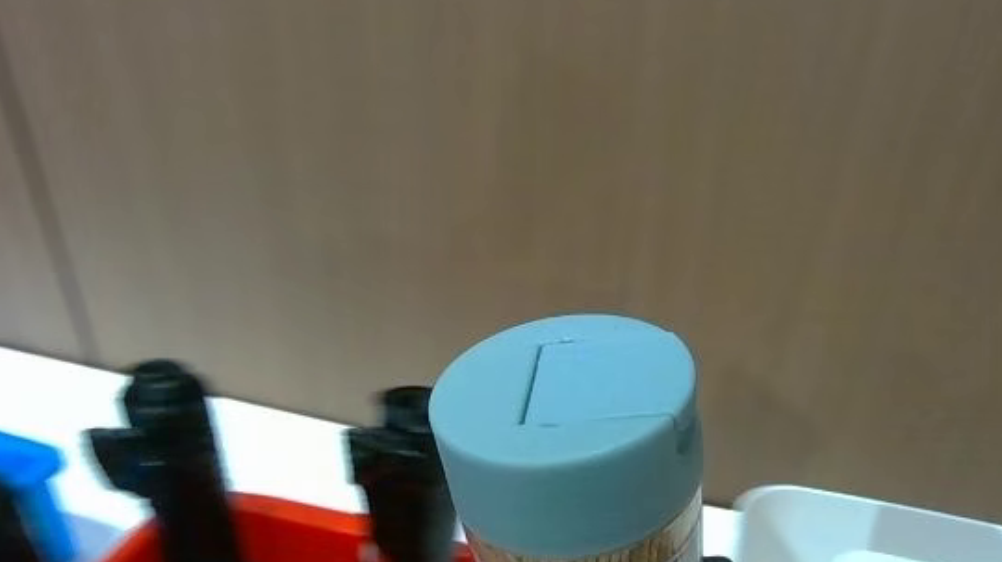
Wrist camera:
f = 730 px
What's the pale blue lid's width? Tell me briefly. Around 41 mm, I'd say.
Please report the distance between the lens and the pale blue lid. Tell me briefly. Depth: 112 mm.
